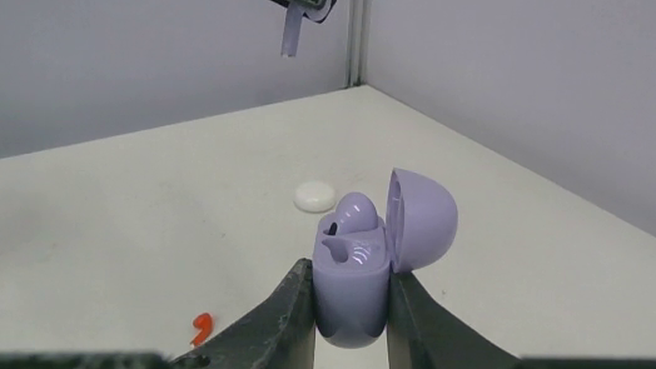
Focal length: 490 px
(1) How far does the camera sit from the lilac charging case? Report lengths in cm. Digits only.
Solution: 12.7
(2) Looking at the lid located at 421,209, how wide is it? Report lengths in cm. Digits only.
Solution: 1.9
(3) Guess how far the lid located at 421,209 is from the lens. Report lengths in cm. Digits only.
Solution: 12.1
